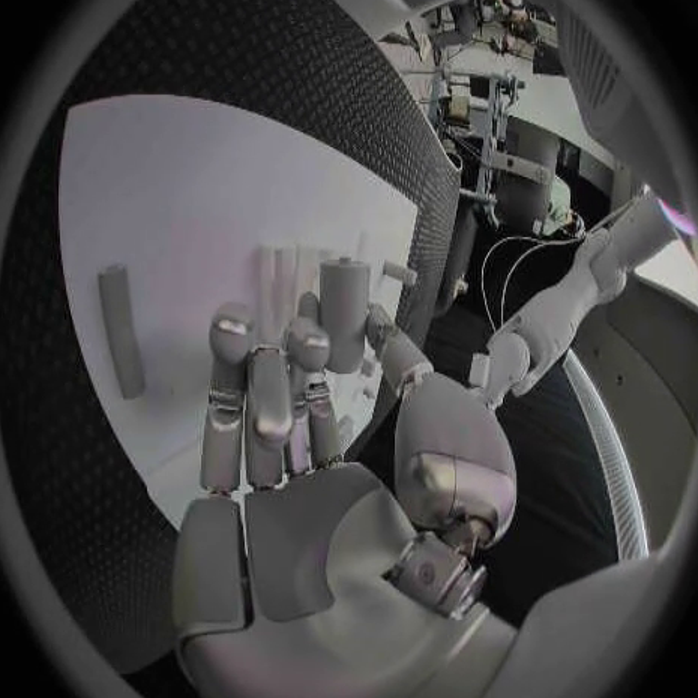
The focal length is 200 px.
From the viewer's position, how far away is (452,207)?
0.495 metres

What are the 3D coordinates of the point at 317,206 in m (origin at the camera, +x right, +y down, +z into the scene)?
(-0.024, -0.089, 0.141)

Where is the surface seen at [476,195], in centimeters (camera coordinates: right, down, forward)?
(72.0, -69.1, 88.0)

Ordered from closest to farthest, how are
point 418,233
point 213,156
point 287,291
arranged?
point 213,156
point 287,291
point 418,233

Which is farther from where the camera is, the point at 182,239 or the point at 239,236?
the point at 239,236

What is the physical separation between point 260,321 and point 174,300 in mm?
61

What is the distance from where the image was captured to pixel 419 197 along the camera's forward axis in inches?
11.58

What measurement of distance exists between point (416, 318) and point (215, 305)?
1.622 ft

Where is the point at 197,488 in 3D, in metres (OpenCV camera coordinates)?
(-0.124, 0.092, 0.122)

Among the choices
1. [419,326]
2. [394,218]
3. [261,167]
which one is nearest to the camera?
[261,167]

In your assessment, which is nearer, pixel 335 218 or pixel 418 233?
pixel 335 218

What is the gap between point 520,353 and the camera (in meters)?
0.282

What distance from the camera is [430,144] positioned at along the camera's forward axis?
0.266 m

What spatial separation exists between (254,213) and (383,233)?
0.557 ft

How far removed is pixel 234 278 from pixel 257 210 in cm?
3.6

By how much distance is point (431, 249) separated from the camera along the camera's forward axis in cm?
44.2

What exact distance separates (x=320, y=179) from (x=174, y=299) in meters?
0.121

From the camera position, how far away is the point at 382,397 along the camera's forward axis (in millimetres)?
518

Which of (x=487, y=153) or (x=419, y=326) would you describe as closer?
(x=419, y=326)

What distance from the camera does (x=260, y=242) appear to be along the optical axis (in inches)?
4.55

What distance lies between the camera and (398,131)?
0.190 m

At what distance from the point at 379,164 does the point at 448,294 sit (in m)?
1.328

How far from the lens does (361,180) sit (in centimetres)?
17.0
